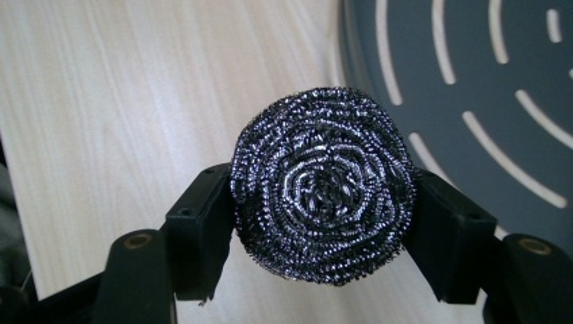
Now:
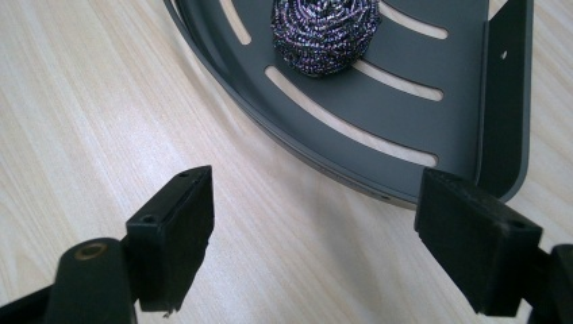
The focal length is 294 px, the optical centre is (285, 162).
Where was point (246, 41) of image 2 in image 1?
[397, 101]
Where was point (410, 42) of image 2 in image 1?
[548, 146]
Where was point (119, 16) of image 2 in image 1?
[276, 38]
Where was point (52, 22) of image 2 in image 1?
[208, 24]
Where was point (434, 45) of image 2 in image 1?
[570, 155]
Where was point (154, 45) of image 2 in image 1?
[306, 77]
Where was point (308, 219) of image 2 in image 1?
[419, 284]
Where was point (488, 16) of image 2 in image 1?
out of view
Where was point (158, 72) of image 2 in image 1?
hidden
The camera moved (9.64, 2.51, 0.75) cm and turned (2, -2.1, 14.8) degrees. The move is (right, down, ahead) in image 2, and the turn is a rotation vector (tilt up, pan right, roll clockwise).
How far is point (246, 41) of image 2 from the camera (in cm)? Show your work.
Same point in image 1: (397, 101)
Lens distortion: small
With the camera's turn undone = (397, 101) rotated by (-2, 2.1, -14.8) degrees = (390, 83)
Parallax in x = 390 - 246 = 144 px
Pixels from centre = 390 - 285 = 105 px
Depth = (focal length × move right - pixels from centre × move ahead) / parallax = (294 × 9.64 - 105 × 0.75) / 144 = (2834.16 - 78.75) / 144 = 2755.41 / 144 = 19.1 cm
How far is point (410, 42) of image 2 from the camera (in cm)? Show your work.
Same point in image 1: (548, 146)
Lens distortion: small
With the camera's turn undone = (548, 146) rotated by (-2, 2.1, -14.8) degrees = (554, 86)
Parallax in x = 554 - 410 = 144 px
Pixels from centre = 554 - 285 = 269 px
Depth = (focal length × move right - pixels from centre × move ahead) / parallax = (294 × 9.64 - 269 × 0.75) / 144 = (2834.16 - 201.75) / 144 = 2632.41 / 144 = 18.3 cm
